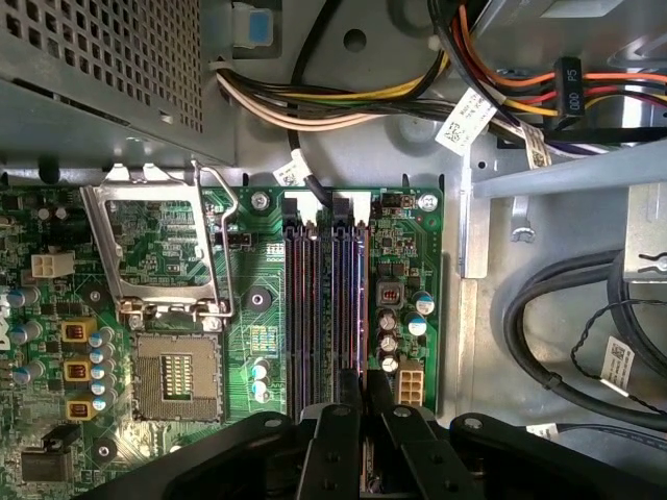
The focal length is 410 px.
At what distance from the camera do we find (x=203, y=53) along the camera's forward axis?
0.146 m

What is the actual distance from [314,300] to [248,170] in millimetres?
66

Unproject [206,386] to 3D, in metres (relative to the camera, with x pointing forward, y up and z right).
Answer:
(0.186, -0.060, -0.058)

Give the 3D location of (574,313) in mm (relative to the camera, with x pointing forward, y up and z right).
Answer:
(194, -28, 114)

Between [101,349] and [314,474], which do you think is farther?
[101,349]

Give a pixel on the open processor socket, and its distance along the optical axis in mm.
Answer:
(172,370), 187 mm

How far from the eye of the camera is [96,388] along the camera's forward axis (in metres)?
0.181

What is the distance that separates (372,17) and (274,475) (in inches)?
7.02

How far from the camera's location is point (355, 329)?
17.4 cm

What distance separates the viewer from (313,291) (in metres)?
0.177

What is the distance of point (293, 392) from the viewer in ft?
0.595

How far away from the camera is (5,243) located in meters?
0.184

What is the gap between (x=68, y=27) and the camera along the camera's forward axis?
76 mm

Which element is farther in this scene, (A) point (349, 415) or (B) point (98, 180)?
(B) point (98, 180)

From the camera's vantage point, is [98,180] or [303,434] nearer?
[303,434]

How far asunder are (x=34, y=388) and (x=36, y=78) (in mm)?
179

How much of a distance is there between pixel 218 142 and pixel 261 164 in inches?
1.05

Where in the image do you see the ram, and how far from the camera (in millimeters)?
(362, 302), 173 millimeters

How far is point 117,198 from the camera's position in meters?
0.159
